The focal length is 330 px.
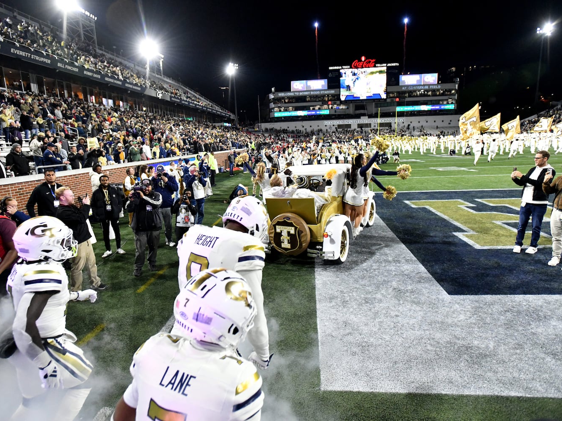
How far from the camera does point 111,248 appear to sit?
7692 millimetres

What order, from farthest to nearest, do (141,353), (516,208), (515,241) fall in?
(516,208), (515,241), (141,353)

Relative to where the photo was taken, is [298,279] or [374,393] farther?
[298,279]

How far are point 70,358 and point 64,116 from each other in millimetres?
21506

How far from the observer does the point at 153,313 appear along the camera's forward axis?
488 cm

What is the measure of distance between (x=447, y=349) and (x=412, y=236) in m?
4.67

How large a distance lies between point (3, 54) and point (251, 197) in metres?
25.2

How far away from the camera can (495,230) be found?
27.8ft

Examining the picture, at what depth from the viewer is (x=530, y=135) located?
39018mm

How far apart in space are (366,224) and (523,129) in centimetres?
6637

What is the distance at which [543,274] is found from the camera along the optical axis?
5879 millimetres

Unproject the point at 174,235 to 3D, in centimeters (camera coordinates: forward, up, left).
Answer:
(912, -71, 296)

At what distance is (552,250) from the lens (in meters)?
6.61

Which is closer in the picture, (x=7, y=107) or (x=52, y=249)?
(x=52, y=249)

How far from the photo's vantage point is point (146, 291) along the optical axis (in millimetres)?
5616

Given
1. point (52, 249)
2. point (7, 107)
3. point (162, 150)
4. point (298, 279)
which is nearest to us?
point (52, 249)

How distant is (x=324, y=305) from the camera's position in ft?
16.6

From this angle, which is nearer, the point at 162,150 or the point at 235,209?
the point at 235,209

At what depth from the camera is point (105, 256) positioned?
7316 mm

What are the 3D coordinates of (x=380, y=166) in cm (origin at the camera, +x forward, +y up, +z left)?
(2533, 332, -742)

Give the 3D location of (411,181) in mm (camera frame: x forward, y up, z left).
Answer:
(17521, 1499, -6750)

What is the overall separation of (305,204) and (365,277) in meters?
1.70

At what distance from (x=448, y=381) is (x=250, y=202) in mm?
2686
